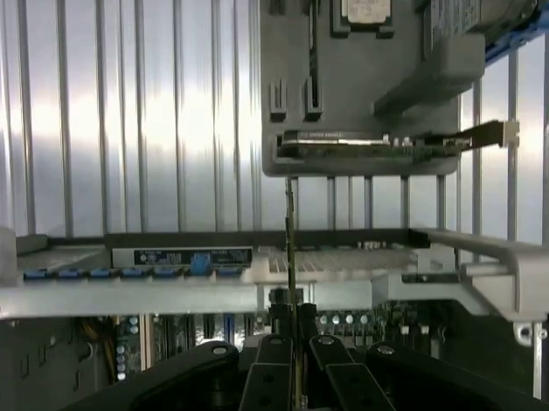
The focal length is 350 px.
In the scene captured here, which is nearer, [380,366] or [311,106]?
[380,366]

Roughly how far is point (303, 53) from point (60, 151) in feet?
0.896

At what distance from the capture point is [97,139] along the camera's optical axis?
359mm

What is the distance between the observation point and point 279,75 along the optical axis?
0.356 m

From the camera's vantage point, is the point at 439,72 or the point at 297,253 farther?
the point at 297,253

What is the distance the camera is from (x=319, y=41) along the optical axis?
14.07 inches

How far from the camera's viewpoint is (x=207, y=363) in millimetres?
93

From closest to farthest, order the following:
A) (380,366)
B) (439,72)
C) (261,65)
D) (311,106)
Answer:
(380,366), (439,72), (311,106), (261,65)

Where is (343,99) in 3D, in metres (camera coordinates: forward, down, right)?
(0.359, -0.110, 0.072)

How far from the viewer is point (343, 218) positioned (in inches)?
14.56

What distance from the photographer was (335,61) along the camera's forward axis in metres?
0.358

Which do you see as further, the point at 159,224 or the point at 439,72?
the point at 159,224

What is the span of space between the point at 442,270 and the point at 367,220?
0.156m

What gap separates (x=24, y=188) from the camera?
35.5cm

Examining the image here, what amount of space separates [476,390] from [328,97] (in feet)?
1.050

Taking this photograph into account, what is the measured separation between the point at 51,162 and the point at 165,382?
0.354 meters

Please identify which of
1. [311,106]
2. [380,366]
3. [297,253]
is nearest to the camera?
[380,366]

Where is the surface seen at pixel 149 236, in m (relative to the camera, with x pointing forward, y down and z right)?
(0.351, 0.032, -0.127)

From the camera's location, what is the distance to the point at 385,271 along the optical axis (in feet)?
0.724

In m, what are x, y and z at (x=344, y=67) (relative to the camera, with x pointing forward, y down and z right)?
(0.358, -0.144, 0.073)

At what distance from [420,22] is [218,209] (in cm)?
28.9

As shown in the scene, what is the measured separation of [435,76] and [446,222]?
0.193 metres

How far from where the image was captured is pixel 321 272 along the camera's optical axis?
219mm
